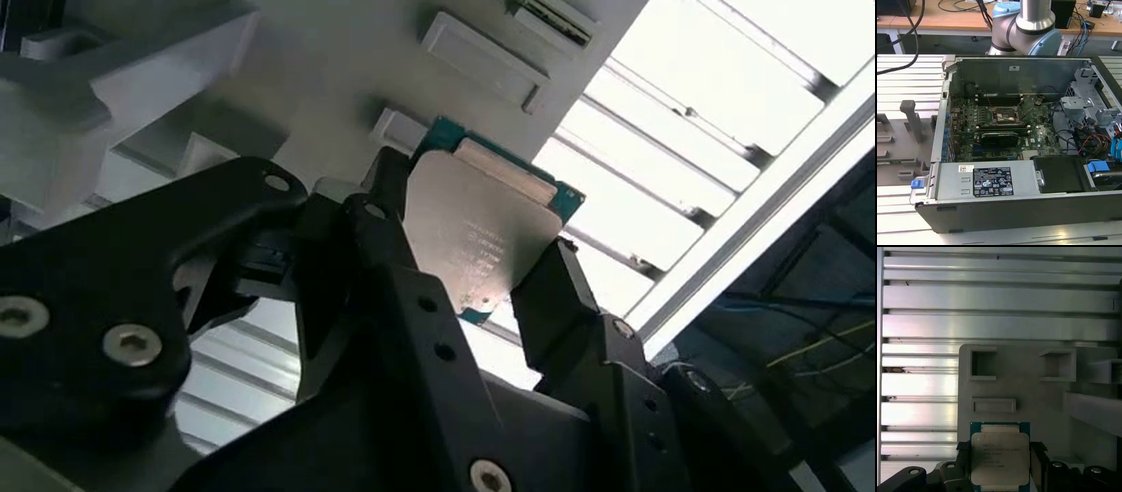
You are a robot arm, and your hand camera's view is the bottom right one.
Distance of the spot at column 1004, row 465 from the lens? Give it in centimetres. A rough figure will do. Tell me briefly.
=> The depth is 14 cm.
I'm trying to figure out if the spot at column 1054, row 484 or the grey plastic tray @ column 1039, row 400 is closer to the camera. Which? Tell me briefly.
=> The spot at column 1054, row 484, it seems.
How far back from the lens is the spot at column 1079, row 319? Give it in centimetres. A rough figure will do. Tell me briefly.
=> Around 29 cm.
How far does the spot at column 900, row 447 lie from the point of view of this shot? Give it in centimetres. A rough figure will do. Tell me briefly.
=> Looks like 26 cm.
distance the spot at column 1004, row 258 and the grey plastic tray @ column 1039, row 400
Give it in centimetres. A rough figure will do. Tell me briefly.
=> Around 20 cm.
